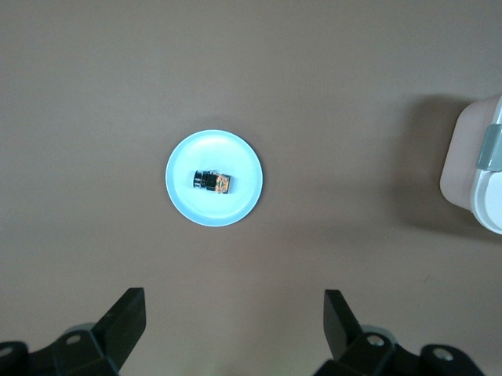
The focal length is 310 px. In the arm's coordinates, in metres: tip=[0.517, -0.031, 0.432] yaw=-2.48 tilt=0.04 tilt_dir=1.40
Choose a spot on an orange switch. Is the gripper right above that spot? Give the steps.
Orange switch: pixel (212, 182)
Spot straight below the gripper: (254, 198)
Offset right in the picture: about -0.077 m
Offset up in the picture: about 0.032 m
Picture right, in the arm's axes = (cos(yaw), sin(yaw)) = (cos(-2.48), sin(-2.48)) = (-0.789, -0.614)
Picture up, in the arm's axes = (-sin(yaw), cos(yaw)) = (0.614, -0.789)
Move = offset right * picture right + offset up * picture up = -0.077 * (-0.789, -0.614) + 0.032 * (0.614, -0.789) = (0.080, 0.022) m
Goal = tip + move = (0.517, -0.031) + (0.080, 0.022) = (0.597, -0.009) m
Length of the move = sqrt(0.080^2 + 0.022^2) = 0.083 m
Lined up (within 0.02 m)? 0.083 >= 0.02, so no
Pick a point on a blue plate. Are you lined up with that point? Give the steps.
Blue plate: pixel (239, 204)
Spot straight below the gripper: (254, 198)
Offset right in the picture: about -0.030 m
Offset up in the picture: about -0.013 m
Picture right, in the arm's axes = (cos(yaw), sin(yaw)) = (cos(-2.48), sin(-2.48)) = (-0.789, -0.614)
Picture up, in the arm's axes = (-sin(yaw), cos(yaw)) = (0.614, -0.789)
Move = offset right * picture right + offset up * picture up = -0.030 * (-0.789, -0.614) + (-0.013) * (0.614, -0.789) = (0.016, 0.029) m
Goal = tip + move = (0.517, -0.031) + (0.016, 0.029) = (0.533, -0.002) m
Length of the move = sqrt(0.016^2 + 0.029^2) = 0.033 m
Lined up (within 0.02 m)? 0.033 >= 0.02, so no
